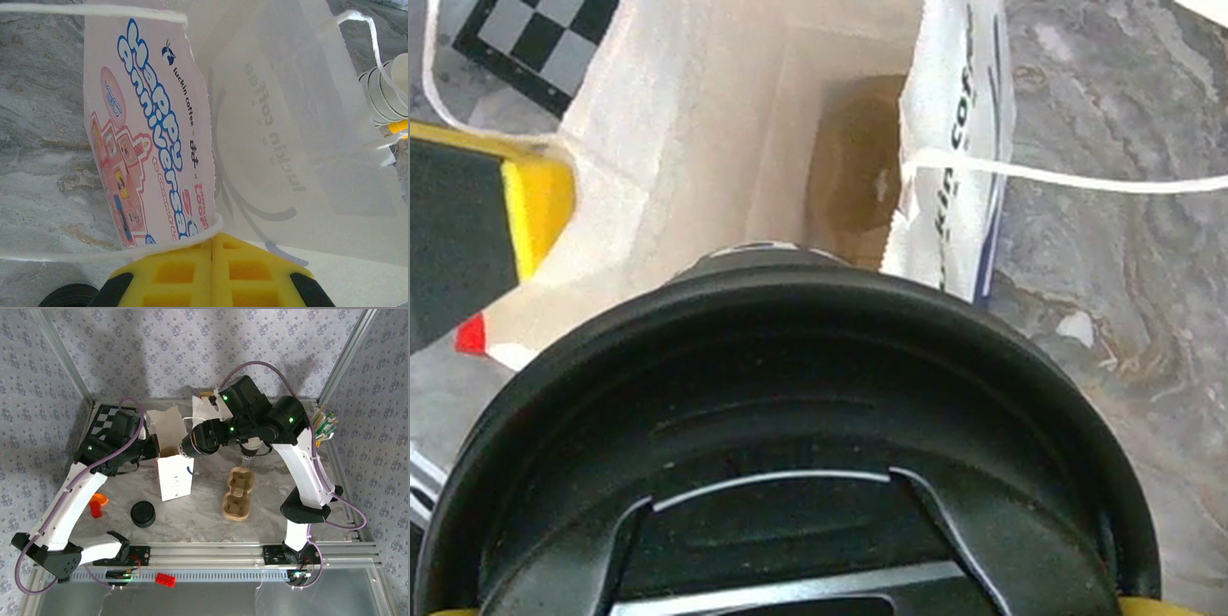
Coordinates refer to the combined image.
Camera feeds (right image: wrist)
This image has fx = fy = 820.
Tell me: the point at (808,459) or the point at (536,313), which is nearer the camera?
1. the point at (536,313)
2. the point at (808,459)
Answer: 2
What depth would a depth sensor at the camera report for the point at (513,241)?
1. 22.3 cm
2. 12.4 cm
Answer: 1
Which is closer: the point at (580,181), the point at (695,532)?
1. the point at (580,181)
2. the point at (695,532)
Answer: 2
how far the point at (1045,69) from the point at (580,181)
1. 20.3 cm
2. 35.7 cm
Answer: 2
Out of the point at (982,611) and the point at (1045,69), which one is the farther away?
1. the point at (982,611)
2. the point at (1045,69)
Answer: 2
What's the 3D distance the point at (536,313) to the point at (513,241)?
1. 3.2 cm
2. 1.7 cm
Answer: 1
